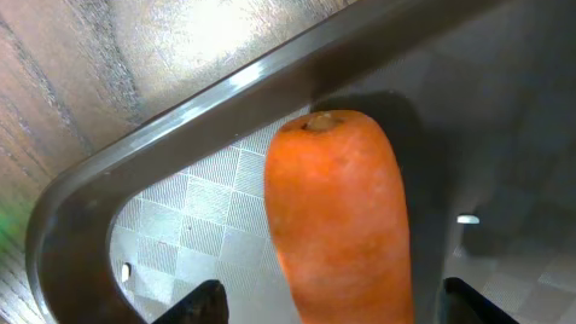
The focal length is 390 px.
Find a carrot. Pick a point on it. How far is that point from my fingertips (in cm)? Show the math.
Where the fingertips would meet: pixel (327, 300), depth ≈ 9.5 cm
Carrot: pixel (335, 202), depth ≈ 7.5 cm
Forward = object depth − fingertip depth = 7.5 − 9.5 = -2.0 cm
Right of the fingertips ≈ 0.2 cm
Down from the fingertips ≈ -2.6 cm
Total distance = √(forward² + right² + down²) = √((-2.0)² + 0.2² + (-2.6)²) = 3.3 cm
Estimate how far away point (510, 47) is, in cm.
8.3
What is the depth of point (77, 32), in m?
0.09
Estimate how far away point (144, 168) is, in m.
0.10
